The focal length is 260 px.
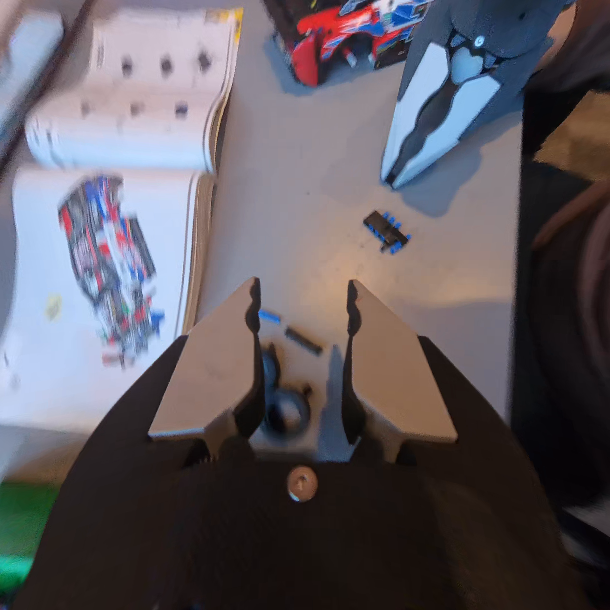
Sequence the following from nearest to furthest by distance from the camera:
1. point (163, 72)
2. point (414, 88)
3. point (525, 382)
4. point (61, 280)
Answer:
point (414, 88)
point (61, 280)
point (525, 382)
point (163, 72)

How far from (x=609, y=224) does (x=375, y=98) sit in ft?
0.90

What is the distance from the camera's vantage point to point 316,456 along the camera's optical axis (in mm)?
221

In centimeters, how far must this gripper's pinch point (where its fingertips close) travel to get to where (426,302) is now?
14.8

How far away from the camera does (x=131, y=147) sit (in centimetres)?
26.5

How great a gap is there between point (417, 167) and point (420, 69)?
73 millimetres

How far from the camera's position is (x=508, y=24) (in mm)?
180

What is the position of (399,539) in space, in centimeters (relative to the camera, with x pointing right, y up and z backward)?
(1.6, -3.9, -4.3)

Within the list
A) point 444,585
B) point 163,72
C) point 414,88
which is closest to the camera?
point 444,585

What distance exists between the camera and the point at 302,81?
0.31 metres

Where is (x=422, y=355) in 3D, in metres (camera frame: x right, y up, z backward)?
(0.039, -0.017, -0.084)

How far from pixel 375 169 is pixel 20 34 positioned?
0.53 meters

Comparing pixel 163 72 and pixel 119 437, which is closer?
pixel 119 437

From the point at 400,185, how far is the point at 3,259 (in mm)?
440

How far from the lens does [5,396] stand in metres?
0.24

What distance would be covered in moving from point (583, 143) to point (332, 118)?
4.443ft

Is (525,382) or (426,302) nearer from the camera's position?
(426,302)

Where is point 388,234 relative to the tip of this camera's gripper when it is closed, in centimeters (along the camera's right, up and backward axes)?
(8.3, 5.5, -10.2)

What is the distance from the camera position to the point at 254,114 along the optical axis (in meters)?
0.30

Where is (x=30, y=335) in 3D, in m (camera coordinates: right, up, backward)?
(-0.271, -0.030, -0.253)

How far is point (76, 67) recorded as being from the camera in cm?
33.9

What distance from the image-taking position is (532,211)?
347 mm

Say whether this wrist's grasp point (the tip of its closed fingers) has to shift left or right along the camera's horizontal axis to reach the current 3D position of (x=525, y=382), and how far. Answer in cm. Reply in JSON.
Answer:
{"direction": "right", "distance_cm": 25.9}

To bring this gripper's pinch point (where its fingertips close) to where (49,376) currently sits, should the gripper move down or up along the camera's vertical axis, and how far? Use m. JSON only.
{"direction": "down", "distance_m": 0.083}

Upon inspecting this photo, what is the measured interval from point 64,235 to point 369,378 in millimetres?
326

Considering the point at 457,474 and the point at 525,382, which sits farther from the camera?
the point at 525,382

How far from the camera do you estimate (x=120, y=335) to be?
0.24 meters
